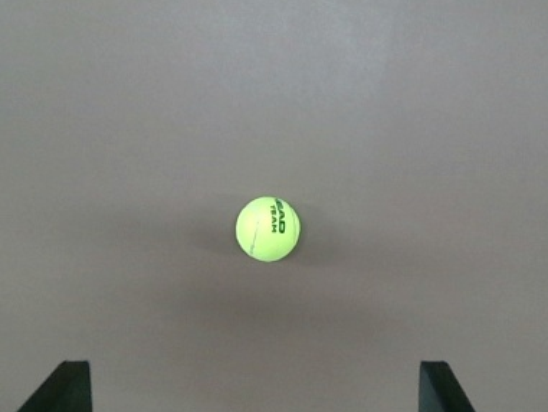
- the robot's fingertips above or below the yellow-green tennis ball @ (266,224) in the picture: below
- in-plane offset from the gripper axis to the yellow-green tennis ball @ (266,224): left 1.5cm, then down 3.6cm
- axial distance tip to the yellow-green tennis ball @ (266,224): 38.8cm
